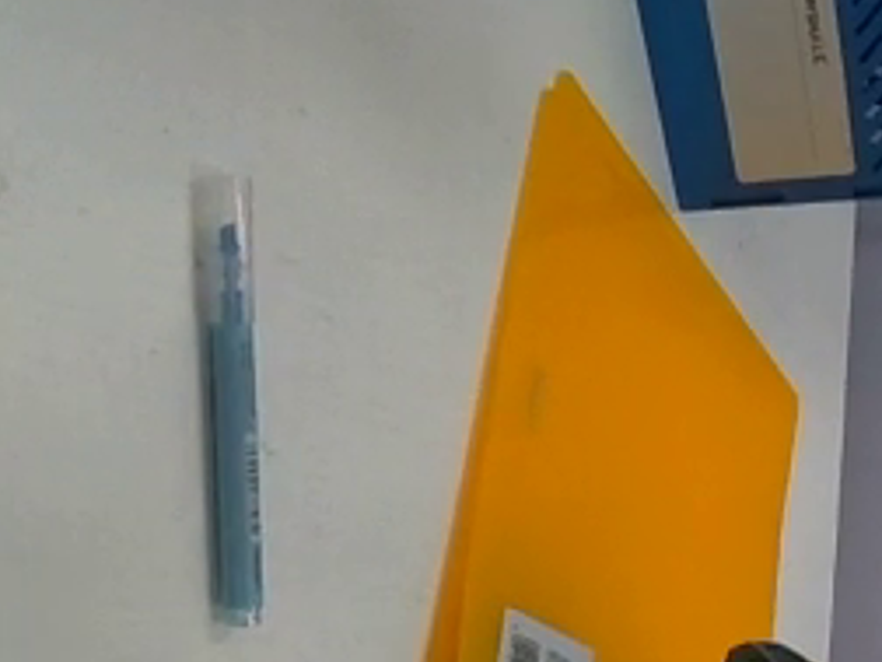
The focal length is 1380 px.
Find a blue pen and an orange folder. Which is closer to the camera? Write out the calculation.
Blue pen: at (229, 394), depth ≈ 36.2 cm
Orange folder: at (624, 464), depth ≈ 57.1 cm
Depths: 36.2 < 57.1
Answer: blue pen
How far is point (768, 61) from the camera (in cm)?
55.9
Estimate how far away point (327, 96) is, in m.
0.40
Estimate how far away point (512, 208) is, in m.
0.49
